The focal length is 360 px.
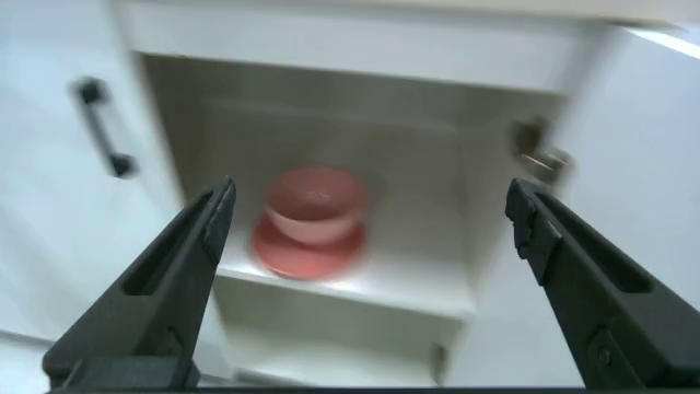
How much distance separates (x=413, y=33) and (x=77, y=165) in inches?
15.27

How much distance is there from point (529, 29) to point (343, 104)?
1.973 feet

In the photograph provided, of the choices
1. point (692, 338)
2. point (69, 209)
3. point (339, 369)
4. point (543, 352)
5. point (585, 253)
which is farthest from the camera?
point (339, 369)

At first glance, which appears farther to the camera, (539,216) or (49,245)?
(49,245)

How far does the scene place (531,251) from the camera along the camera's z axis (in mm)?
107

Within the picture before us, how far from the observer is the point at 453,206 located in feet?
1.978

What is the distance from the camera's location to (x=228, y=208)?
11.6 centimetres

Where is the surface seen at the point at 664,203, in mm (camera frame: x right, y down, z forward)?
(168, 2, 187)

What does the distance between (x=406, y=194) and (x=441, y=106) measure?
0.267m

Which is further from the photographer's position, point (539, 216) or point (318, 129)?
point (318, 129)

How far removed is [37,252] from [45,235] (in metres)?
0.052

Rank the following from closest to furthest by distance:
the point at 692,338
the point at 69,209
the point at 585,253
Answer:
the point at 692,338, the point at 585,253, the point at 69,209

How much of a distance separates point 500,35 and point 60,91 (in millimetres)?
393

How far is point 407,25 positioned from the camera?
0.252 m

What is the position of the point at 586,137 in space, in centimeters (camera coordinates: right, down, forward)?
(16.8, -4.3, 24.8)

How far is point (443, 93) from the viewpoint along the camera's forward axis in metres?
0.758

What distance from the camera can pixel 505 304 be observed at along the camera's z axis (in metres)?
0.358

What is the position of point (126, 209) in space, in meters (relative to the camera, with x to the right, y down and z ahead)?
(-0.268, 0.013, 0.429)

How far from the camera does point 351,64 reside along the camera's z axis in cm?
28.1

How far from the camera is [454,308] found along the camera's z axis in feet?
1.512

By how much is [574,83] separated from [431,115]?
544 millimetres

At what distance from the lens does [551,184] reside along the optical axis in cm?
28.5

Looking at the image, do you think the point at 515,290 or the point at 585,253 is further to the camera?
the point at 515,290
